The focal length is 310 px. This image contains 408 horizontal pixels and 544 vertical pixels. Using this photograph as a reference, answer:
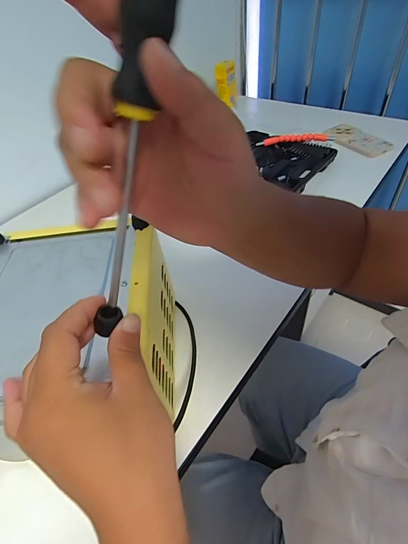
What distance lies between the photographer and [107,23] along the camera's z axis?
12.7 cm

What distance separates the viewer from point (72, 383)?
0.501 feet

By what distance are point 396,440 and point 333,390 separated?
12.49 inches

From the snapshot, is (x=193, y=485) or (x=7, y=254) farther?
(x=193, y=485)

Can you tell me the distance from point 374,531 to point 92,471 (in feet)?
0.57

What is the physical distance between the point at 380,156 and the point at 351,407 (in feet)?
2.19

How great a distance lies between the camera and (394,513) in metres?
0.19

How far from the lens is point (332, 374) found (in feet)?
1.77

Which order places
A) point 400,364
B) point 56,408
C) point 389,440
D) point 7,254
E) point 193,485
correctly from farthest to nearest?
point 193,485 > point 7,254 > point 400,364 > point 389,440 > point 56,408

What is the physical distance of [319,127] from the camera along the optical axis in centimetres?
96.1

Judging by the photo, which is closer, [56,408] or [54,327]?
[56,408]

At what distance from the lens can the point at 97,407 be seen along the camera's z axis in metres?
0.15

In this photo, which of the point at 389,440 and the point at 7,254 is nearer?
the point at 389,440

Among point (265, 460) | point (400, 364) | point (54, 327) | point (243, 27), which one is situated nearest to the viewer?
point (54, 327)

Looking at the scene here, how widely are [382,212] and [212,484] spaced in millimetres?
445

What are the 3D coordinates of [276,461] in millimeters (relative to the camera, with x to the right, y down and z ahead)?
(134, 348, 572)

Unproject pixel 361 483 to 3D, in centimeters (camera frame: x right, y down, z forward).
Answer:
(11.1, 14.9, 21.8)

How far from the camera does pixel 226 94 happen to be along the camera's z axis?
1004 mm

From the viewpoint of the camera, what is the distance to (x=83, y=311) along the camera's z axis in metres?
0.18

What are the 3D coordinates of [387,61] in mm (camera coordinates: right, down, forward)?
(534, -614, 886)

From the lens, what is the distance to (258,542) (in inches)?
15.30

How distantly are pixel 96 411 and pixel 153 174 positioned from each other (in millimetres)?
123

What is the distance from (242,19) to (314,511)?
1.64 metres
